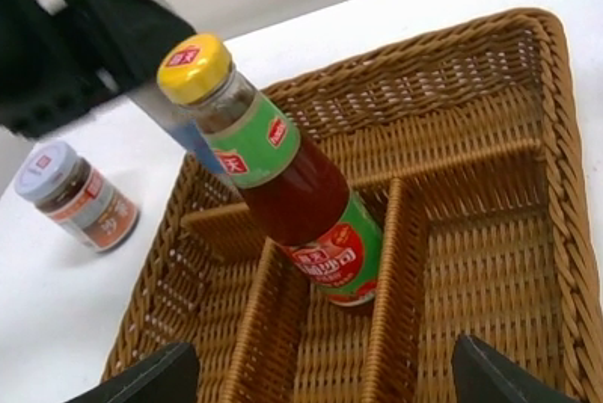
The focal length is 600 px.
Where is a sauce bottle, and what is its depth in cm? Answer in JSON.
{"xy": [296, 190], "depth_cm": 29.4}
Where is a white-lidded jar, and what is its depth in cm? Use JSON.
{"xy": [58, 180], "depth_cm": 50.5}
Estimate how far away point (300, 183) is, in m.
0.293
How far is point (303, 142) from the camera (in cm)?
29.5
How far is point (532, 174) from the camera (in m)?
0.339
